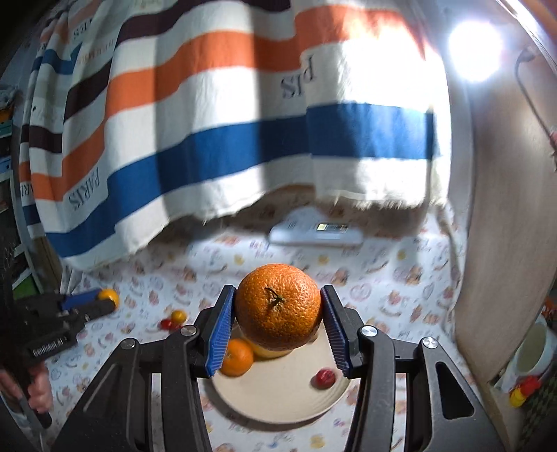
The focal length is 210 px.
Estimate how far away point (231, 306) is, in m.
0.107
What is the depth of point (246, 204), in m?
0.278
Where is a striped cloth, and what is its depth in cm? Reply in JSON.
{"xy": [163, 110], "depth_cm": 23.8}
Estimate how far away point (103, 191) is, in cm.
27.5
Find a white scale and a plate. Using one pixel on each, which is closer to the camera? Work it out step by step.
White scale: at (306, 225), depth ≈ 32.2 cm
Plate: at (275, 391), depth ≈ 22.2 cm
Depths: 22.2 < 32.2
Closer to the camera: plate
